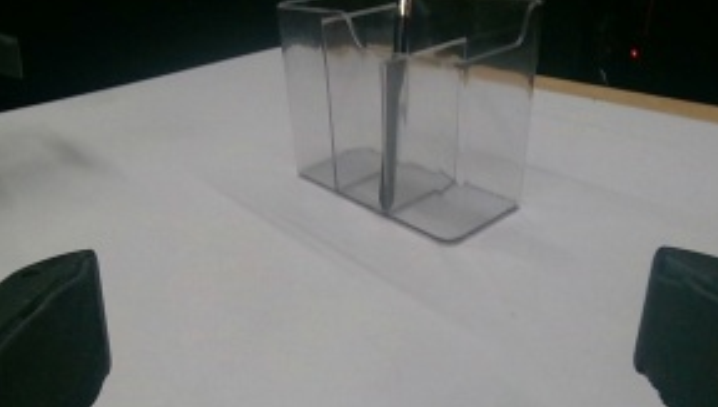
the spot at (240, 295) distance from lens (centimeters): 23.5
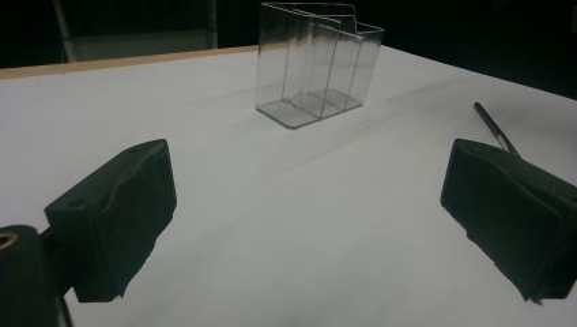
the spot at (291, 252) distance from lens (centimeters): 16.8
